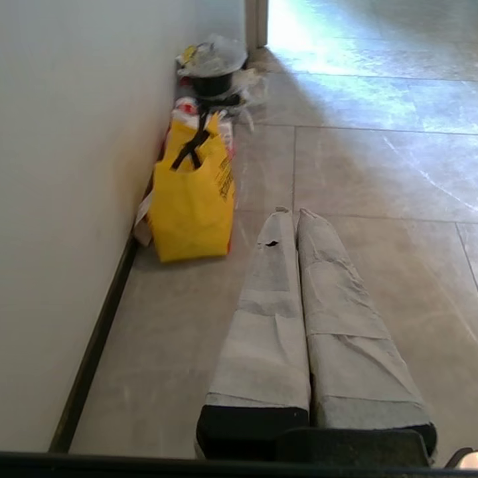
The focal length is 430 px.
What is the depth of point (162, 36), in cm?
117.5
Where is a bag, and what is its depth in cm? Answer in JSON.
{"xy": [192, 206], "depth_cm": 86.6}
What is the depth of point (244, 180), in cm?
120.9
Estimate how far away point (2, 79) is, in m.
0.531
